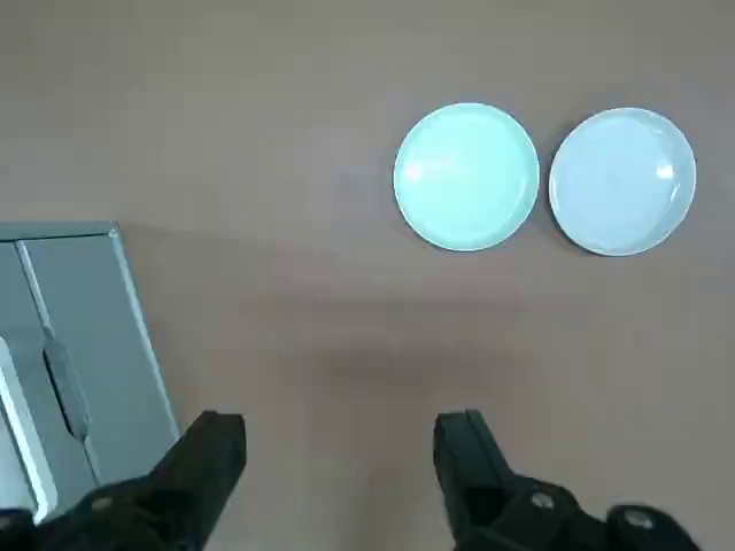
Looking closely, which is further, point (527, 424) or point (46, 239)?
point (527, 424)

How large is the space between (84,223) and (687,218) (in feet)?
2.50

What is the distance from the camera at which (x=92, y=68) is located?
56.5cm

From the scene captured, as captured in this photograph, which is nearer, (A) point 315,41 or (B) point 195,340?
(A) point 315,41

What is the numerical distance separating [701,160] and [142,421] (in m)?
0.79

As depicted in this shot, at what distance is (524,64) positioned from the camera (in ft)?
1.83

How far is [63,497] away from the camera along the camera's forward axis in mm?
417

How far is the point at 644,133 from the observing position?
562mm

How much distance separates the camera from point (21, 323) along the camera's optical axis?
1.363 ft

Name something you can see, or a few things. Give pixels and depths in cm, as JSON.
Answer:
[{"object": "pale handle", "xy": [63, 385], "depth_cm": 44.8}]

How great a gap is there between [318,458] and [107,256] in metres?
0.39

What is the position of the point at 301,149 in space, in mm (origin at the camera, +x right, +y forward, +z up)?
(-90, 575, 169)

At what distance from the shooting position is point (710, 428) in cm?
61.8

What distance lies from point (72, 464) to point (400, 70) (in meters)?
0.57

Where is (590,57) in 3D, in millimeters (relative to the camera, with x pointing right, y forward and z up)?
(277, 554, 280)

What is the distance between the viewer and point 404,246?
59.0 cm

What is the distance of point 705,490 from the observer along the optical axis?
2.071 ft
